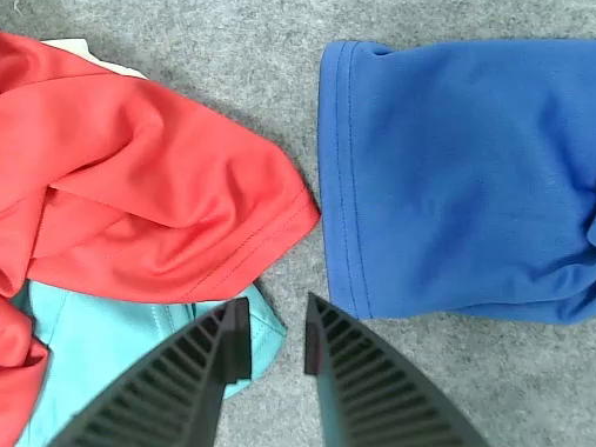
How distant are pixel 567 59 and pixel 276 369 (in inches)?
8.69

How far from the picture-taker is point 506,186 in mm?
274

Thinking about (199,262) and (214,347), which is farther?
(199,262)

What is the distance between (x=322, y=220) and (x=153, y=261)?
89mm

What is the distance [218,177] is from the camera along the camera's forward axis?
0.840ft

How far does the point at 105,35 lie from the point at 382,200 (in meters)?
0.182

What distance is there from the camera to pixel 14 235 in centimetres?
22.0

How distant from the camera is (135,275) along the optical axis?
24.4 centimetres

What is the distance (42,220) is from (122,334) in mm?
65

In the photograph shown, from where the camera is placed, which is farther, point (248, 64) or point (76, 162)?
point (248, 64)

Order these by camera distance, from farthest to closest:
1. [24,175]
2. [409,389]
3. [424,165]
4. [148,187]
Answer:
1. [424,165]
2. [148,187]
3. [24,175]
4. [409,389]

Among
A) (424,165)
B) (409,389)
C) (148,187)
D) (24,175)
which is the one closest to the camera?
(409,389)

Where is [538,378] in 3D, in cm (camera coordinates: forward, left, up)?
(27.8, -12.3, -7.9)

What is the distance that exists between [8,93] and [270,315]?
0.162 m

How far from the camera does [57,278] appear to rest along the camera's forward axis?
0.231 m

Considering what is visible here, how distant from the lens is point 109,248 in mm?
237

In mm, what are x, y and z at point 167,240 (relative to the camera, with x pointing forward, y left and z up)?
(254, 63, -8)

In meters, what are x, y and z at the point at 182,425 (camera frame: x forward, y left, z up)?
(0.088, 0.019, -0.034)

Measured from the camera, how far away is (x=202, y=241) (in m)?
0.259

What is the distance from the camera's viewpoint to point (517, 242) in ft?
0.885

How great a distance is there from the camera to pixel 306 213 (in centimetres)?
27.9

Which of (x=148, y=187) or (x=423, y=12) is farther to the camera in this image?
(x=423, y=12)

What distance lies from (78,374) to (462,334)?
0.642 feet
